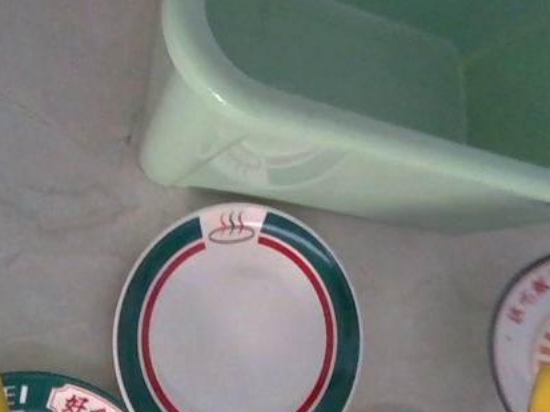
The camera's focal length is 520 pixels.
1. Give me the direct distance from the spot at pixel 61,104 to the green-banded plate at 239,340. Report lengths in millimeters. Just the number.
205
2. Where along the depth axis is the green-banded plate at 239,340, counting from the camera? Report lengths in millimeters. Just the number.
370
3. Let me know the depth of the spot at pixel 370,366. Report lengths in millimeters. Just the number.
412
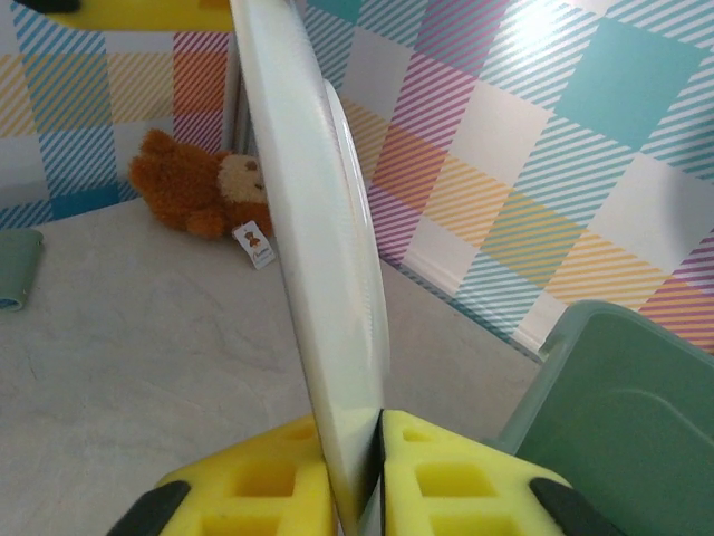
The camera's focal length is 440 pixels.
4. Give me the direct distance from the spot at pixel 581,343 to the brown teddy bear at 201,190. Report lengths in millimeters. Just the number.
422
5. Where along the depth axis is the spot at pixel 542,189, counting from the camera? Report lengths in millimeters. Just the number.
467
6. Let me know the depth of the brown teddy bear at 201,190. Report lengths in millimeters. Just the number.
513
